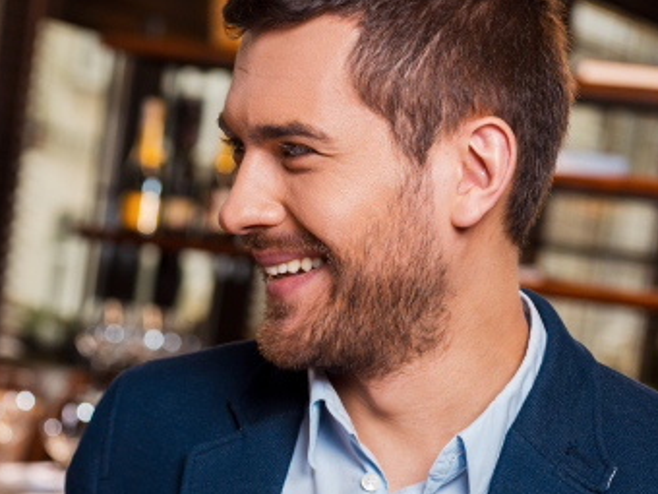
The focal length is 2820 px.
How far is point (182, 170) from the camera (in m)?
6.623
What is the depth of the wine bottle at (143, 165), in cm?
666.5
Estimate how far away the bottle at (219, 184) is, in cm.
666.5
